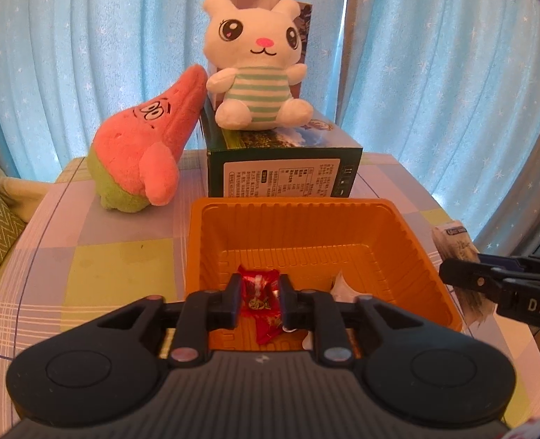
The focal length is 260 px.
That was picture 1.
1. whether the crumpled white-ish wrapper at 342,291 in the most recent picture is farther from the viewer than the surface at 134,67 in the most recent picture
Nope.
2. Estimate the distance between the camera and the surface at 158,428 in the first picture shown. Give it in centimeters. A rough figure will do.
Roughly 3 centimeters.
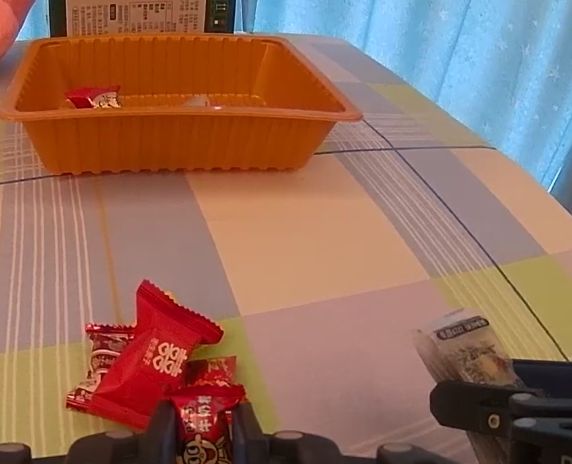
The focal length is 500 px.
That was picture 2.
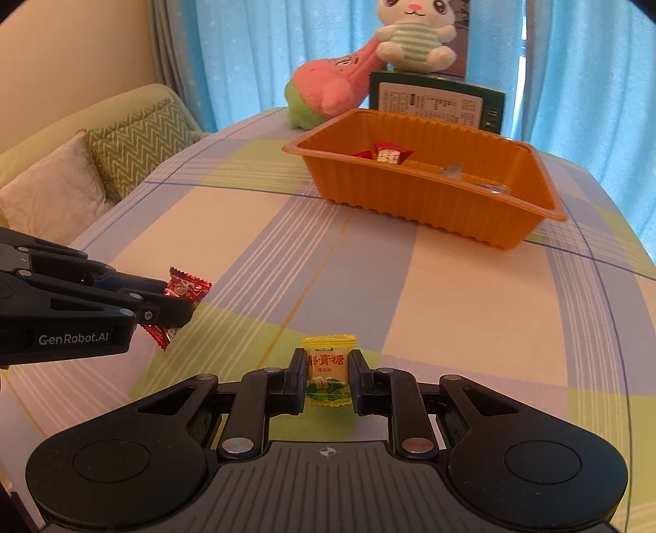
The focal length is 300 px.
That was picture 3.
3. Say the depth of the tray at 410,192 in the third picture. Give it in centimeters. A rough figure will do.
Roughly 26 centimeters.
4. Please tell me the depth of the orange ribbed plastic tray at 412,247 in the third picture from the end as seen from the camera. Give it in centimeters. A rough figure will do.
Roughly 29 centimeters.
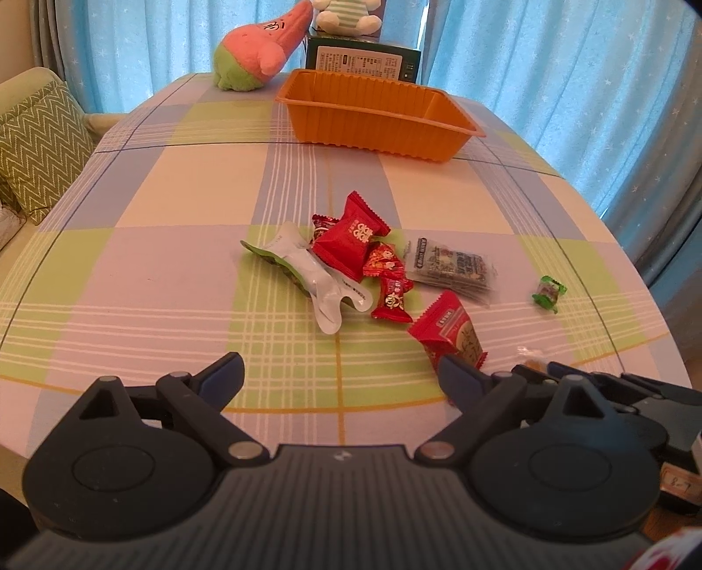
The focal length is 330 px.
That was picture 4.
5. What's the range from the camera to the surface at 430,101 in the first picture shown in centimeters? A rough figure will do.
Roughly 56 centimeters.
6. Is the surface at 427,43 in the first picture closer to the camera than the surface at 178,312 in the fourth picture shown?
Nope.
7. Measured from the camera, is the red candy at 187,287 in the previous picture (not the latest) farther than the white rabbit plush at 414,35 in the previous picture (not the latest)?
Nope.
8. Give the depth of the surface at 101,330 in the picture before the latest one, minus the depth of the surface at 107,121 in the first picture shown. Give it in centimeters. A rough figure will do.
-21 centimeters.
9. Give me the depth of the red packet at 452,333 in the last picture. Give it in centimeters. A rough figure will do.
Roughly 19 centimeters.
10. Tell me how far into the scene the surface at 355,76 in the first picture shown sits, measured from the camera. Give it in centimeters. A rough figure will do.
Roughly 50 centimeters.
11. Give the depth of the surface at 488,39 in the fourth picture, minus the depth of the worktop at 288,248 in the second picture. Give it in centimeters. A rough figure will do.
30 centimeters.
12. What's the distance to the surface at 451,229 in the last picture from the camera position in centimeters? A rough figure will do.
Roughly 33 centimeters.
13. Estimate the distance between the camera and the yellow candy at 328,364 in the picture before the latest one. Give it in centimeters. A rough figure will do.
Roughly 13 centimeters.
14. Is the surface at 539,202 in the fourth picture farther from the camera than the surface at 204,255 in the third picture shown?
Yep.
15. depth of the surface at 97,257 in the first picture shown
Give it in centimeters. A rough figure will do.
Roughly 29 centimeters.
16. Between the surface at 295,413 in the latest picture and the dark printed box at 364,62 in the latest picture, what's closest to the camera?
The surface at 295,413 in the latest picture.
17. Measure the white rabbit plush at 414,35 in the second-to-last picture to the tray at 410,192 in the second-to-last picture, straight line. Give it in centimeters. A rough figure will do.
Roughly 29 centimeters.
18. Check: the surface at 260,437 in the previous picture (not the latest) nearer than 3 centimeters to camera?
Nope.
